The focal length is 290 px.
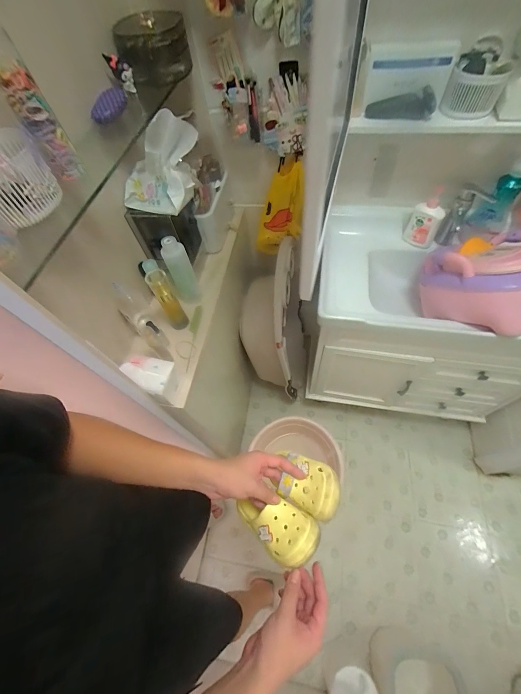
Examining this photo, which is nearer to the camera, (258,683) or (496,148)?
(258,683)

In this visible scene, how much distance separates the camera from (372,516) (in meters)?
1.22

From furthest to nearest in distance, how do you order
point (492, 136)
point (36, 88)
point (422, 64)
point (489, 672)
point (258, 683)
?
1. point (489, 672)
2. point (492, 136)
3. point (422, 64)
4. point (36, 88)
5. point (258, 683)

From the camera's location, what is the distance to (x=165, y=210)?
707 millimetres

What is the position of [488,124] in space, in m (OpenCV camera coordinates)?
(0.544, -0.531, 0.687)

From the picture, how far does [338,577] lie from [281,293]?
117.7 cm

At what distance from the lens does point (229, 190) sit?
97.3 centimetres

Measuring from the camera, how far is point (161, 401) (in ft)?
2.25

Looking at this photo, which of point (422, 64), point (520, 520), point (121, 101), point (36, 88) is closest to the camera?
point (36, 88)

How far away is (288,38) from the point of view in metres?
0.61

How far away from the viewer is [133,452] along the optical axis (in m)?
0.43

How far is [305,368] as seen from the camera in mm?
1630

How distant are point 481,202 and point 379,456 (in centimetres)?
106.5

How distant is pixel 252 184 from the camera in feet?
3.24

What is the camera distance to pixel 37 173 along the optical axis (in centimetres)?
39.8

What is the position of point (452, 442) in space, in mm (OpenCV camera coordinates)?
(904, 452, 1357)

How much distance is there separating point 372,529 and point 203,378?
0.95 m

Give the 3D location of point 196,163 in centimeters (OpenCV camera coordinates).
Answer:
(-20.5, -59.1, 92.5)

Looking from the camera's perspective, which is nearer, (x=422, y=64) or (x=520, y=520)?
(x=422, y=64)

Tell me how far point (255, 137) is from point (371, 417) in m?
1.26

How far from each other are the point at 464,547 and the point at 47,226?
1695 mm

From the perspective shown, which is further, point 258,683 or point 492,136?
point 492,136

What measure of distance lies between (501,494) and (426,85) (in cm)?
152.7
